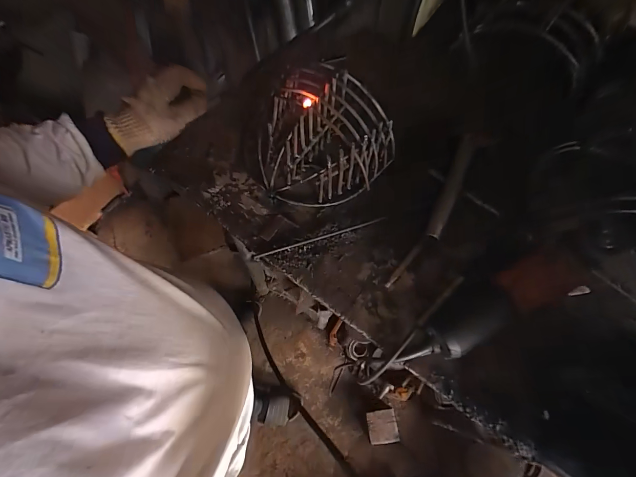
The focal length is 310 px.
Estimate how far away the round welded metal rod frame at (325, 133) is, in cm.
46.8
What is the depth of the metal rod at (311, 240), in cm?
46.5
